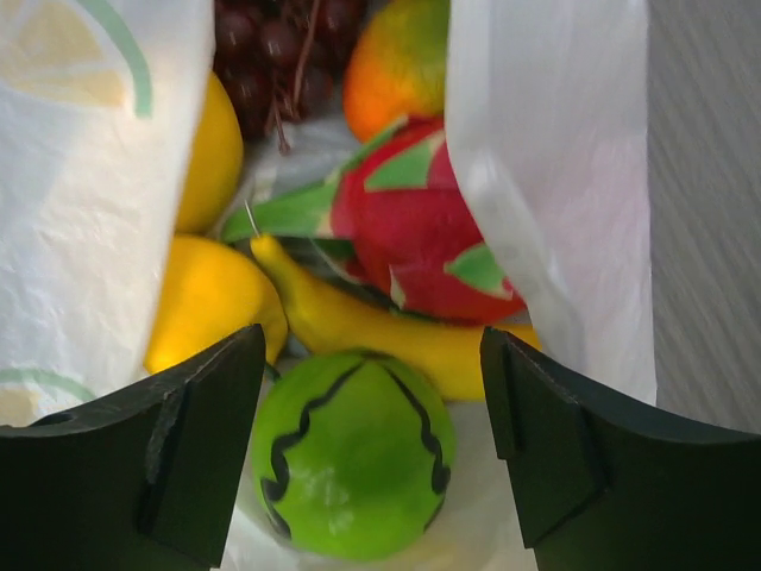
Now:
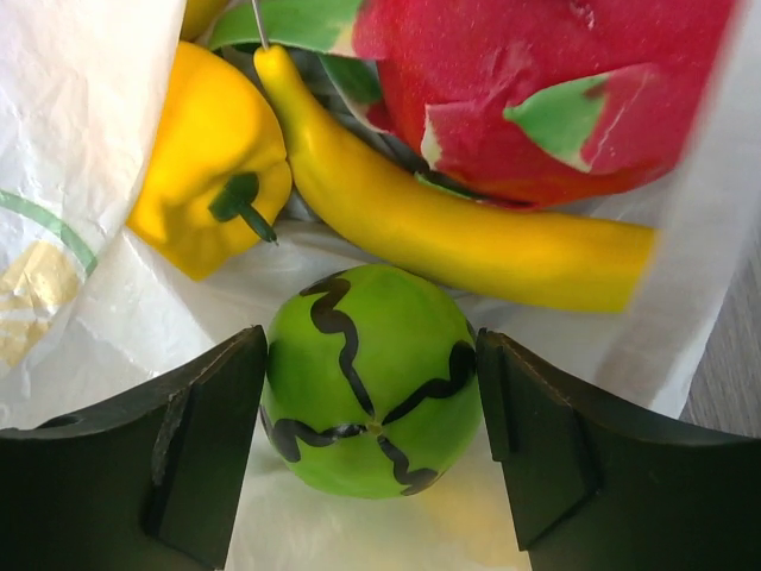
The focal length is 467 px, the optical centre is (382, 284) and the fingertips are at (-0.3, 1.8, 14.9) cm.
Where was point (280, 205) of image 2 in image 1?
[279, 346]
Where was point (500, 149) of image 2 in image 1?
[445, 291]
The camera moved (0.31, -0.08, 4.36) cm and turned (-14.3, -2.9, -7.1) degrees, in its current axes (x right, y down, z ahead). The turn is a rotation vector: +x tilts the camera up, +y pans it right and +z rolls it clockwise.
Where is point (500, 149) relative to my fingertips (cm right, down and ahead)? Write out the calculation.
Same point in image 1: (445, 291)
Lens distortion: small
With the camera's turn undone = (445, 291) rotated by (14.3, 2.9, 7.1) degrees = (477, 182)
Disparity in y = 182 - 149 = 33 px
Pixels from centre = 182 - 284 = -102 px
Depth = (focal length * move down - pixels from centre * move ahead) / disparity = (467 * (-0.08) - (-102) * 4.36) / 33 = (-37.36 - (-444.72)) / 33 = 407.36 / 33 = 12.3 cm
Right of the camera = (x - centre x) * depth / focal length = (500 - 382) * 12.3 / 467 = 3.1 cm
Down from the camera = (y - centre y) * depth / focal length = (149 - 284) * 12.3 / 467 = -3.6 cm
Offset = (right, down, depth) - fingertips = (3.1, -3.6, 12.3) - (-0.3, 1.8, 14.9) = (3.4, -5.4, -2.6) cm
Would the fingertips close on that exact spot? no
